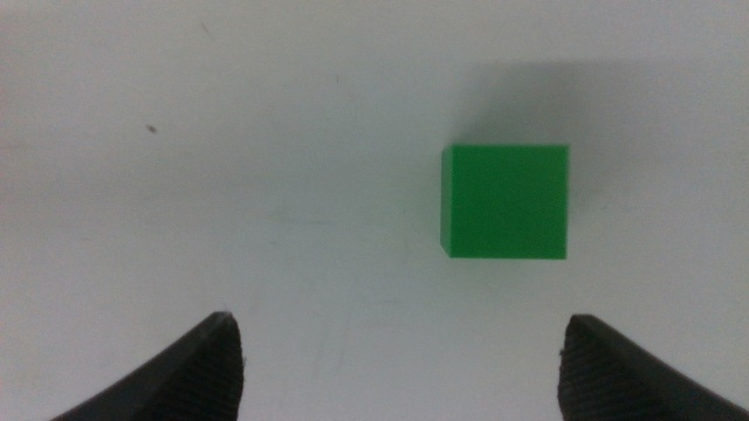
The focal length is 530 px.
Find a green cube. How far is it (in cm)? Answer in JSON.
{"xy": [504, 200], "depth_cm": 22.5}
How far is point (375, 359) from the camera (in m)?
0.282
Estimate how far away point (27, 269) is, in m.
0.282
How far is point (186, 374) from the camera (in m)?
0.088
